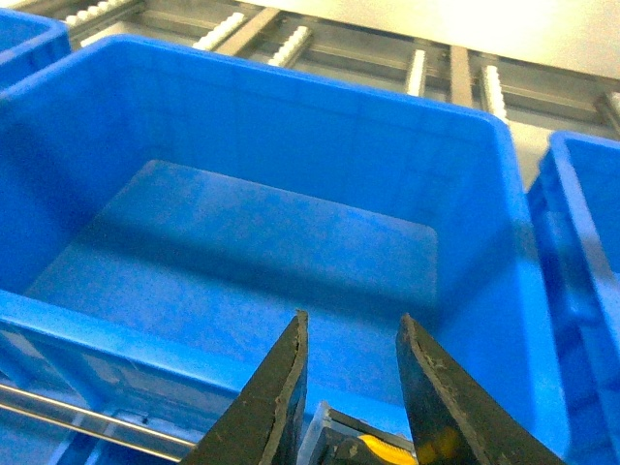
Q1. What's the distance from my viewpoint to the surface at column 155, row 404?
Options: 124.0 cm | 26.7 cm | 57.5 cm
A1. 26.7 cm

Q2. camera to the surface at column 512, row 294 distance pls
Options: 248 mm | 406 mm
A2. 248 mm

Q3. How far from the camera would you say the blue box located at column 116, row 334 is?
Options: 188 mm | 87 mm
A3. 188 mm

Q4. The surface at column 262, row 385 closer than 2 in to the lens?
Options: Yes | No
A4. No

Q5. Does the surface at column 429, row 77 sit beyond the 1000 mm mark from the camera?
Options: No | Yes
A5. No

